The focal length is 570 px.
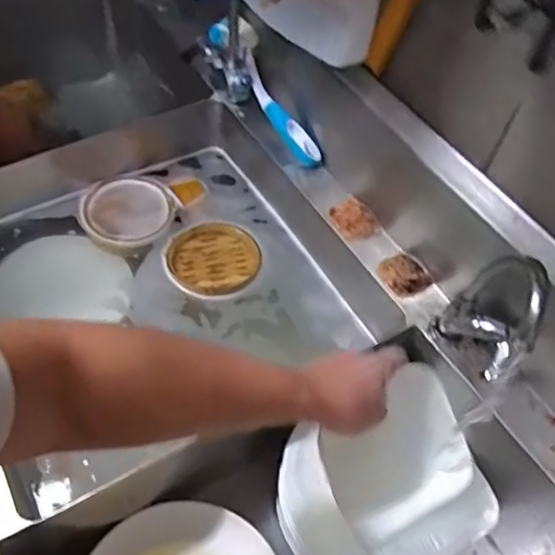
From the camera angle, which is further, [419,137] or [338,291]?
[338,291]

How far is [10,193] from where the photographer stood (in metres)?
0.879

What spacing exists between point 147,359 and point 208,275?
516 millimetres

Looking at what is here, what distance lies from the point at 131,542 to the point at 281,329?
353 mm

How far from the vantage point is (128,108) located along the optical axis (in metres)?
1.243

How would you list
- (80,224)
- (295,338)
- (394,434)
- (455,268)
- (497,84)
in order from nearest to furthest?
(394,434)
(497,84)
(455,268)
(295,338)
(80,224)

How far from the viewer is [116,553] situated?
0.670m

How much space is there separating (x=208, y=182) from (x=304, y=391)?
2.033ft

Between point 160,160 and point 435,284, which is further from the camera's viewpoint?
point 160,160

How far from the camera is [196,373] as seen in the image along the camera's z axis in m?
0.415

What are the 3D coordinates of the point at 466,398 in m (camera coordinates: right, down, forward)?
(0.225, 0.148, 0.704)

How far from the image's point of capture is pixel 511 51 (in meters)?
0.603

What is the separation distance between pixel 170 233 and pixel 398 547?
571mm

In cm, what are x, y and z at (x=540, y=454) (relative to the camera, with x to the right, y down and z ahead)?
(28.7, 19.7, 64.7)

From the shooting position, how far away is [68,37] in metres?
1.346

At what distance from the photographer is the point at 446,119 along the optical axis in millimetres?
705

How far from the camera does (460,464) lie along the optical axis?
60.5cm

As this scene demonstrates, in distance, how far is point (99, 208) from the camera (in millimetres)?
931

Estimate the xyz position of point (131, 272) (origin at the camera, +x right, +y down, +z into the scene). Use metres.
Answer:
(-0.227, -0.006, 0.868)

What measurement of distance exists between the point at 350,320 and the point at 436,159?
0.797ft

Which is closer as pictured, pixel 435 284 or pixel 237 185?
pixel 435 284

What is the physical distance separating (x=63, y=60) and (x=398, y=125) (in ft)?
3.157

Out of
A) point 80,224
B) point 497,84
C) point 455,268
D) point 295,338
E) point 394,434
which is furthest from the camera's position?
point 80,224
